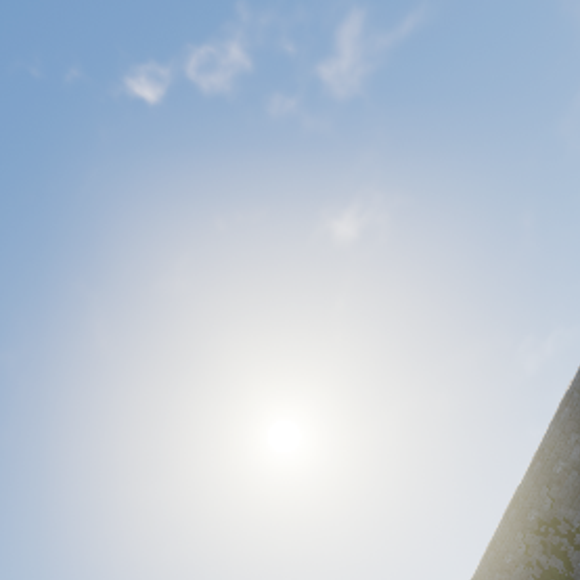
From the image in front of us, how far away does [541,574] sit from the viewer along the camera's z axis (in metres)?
15.2

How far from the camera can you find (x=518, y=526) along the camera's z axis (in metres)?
15.7

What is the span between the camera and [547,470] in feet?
48.9

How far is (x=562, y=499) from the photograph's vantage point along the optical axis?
14.6 m

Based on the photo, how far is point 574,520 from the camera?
14.4m
